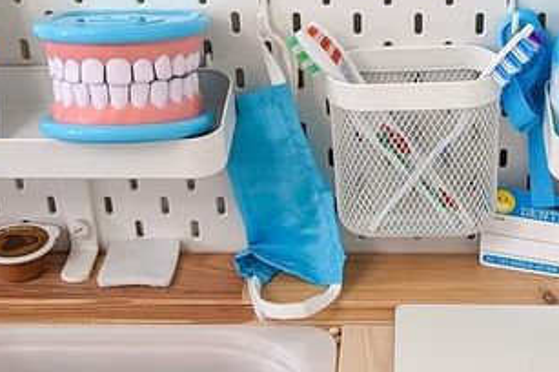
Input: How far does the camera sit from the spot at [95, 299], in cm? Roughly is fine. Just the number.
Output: 98
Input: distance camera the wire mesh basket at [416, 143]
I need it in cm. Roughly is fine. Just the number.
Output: 93
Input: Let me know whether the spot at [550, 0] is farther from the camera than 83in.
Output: no
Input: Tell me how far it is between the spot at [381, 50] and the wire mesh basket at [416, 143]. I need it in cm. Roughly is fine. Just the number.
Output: 6
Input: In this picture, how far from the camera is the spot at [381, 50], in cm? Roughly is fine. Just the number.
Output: 93
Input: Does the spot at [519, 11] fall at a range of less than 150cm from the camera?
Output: yes
